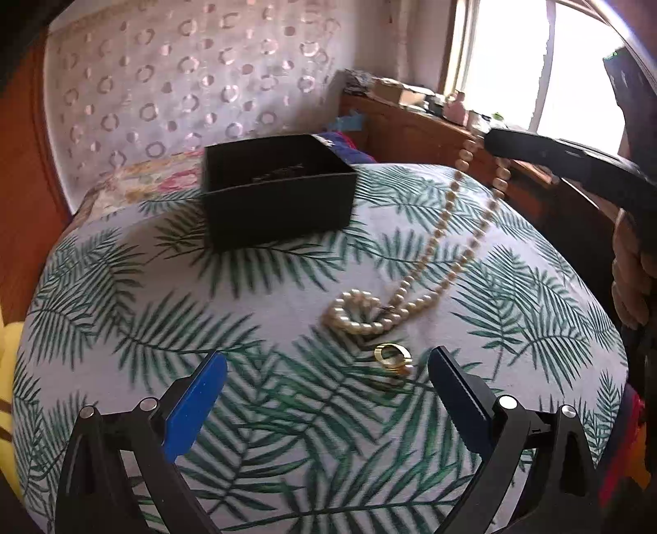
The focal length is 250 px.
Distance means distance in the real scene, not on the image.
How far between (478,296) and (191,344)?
222mm

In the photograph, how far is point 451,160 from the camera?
1.220 m

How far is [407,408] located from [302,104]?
2.226 m

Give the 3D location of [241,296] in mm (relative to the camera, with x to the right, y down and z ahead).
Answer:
(-61, 12, 169)

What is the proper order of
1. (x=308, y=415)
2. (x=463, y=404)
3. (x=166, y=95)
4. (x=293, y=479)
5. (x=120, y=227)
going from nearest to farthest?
(x=463, y=404), (x=293, y=479), (x=308, y=415), (x=120, y=227), (x=166, y=95)

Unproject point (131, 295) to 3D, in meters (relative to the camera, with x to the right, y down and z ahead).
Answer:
(-0.158, 0.013, 0.157)

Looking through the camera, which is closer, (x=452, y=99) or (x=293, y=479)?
(x=293, y=479)

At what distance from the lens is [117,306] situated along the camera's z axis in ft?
0.485

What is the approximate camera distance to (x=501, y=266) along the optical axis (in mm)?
222

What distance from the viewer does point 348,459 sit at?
10.5 cm

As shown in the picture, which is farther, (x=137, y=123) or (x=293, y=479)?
(x=137, y=123)

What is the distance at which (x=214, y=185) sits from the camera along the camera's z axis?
0.809 ft

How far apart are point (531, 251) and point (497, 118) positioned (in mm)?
1500

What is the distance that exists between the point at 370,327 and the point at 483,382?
85 millimetres

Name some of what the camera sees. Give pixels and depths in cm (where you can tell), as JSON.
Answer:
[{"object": "pearl necklace", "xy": [370, 314]}, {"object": "small gold clasp", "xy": [392, 357], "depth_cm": 14.6}, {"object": "palm-leaf bedspread", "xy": [164, 329], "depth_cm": 14.3}]

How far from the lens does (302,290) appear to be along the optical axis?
0.586 feet

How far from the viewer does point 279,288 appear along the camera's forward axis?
0.581 feet

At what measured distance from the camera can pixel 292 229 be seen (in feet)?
0.681
